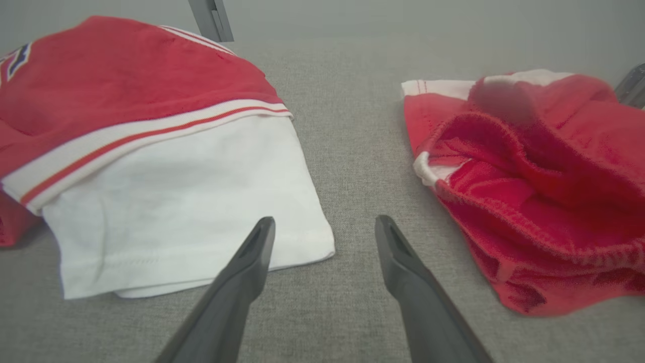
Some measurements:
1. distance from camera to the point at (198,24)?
Roughly 55.9cm from the viewpoint.
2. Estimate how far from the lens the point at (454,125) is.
I'd say 14.3cm.
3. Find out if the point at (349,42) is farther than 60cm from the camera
no
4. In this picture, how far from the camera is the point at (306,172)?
About 15.7cm.
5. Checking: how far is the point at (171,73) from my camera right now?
Its depth is about 15.3cm.
